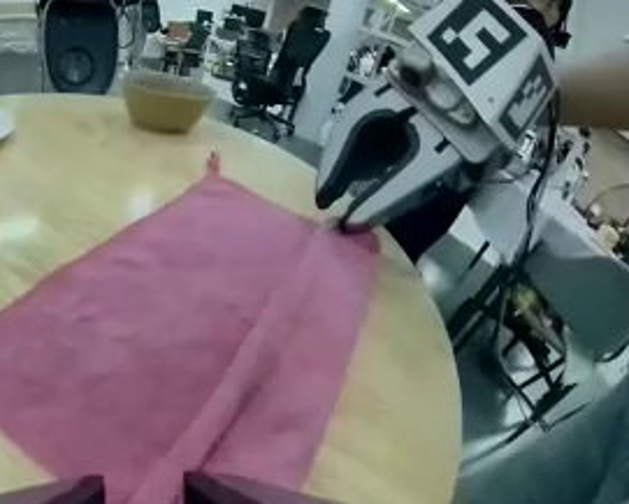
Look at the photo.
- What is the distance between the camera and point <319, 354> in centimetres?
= 20.3
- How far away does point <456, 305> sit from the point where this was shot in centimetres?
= 206.3
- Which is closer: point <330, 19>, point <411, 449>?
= point <411, 449>
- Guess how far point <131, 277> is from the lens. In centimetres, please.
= 17.8
